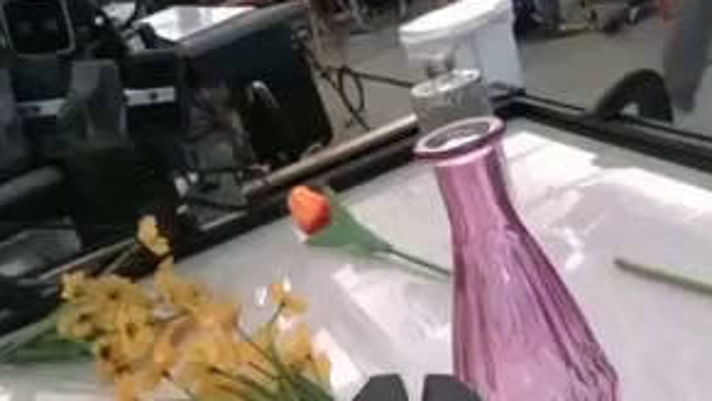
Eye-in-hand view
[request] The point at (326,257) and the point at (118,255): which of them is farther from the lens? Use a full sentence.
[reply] Looking at the point at (326,257) and the point at (118,255), the one further back is the point at (118,255).
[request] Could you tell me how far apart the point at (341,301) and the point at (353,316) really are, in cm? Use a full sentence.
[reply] Between the point at (341,301) and the point at (353,316), the distance is 3.1 cm.
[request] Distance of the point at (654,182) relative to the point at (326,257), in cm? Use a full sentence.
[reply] The straight-line distance between the point at (326,257) and the point at (654,182) is 24.7 cm.
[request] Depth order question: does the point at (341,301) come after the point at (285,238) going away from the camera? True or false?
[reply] false
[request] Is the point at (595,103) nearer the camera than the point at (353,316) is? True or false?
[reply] false
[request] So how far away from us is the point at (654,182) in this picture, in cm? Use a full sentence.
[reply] Seen from the camera, the point at (654,182) lies at a depth of 53.4 cm.
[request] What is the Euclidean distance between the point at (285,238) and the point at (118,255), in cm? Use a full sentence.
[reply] The point at (285,238) and the point at (118,255) are 16.6 cm apart.
